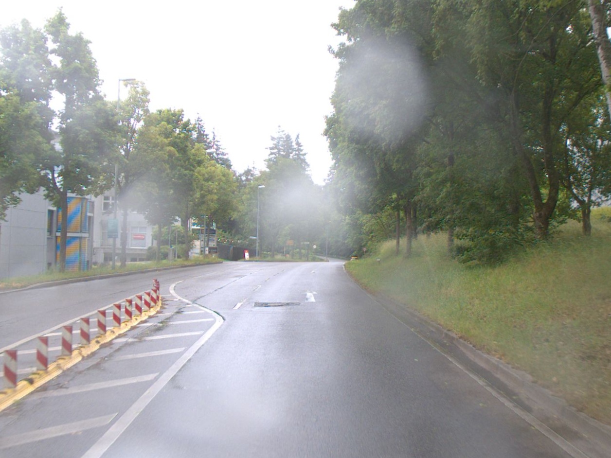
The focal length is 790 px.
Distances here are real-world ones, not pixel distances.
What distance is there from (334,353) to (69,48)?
23.1 m

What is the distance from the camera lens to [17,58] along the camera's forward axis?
30117mm

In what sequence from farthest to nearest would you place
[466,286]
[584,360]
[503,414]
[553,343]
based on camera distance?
1. [466,286]
2. [553,343]
3. [584,360]
4. [503,414]

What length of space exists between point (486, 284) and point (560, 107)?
950 centimetres

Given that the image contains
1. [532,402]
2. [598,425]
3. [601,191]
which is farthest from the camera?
[601,191]

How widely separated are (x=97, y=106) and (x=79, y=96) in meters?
0.81

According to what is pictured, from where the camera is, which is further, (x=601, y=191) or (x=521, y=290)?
(x=601, y=191)

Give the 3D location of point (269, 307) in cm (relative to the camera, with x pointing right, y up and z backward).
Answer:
(-84, -176, -1842)

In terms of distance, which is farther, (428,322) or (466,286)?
(466,286)

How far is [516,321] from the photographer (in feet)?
39.3

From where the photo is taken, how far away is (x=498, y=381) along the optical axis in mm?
8500

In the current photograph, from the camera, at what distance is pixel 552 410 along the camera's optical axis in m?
7.00

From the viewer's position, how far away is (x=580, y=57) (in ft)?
68.5

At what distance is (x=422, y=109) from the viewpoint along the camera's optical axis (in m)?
25.5

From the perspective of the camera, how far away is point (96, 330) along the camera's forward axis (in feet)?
31.4

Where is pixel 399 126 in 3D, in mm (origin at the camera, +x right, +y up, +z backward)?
(2999, 3151, -25117)

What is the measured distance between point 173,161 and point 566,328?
3987 cm

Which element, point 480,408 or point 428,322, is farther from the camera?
point 428,322

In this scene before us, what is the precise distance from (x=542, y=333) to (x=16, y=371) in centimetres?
672

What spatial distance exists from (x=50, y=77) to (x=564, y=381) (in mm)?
25708

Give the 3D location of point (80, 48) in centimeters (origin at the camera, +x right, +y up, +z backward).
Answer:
(-860, 658, -3036)

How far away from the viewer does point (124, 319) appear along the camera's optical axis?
1223cm

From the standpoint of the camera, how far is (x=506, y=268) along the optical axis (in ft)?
66.8
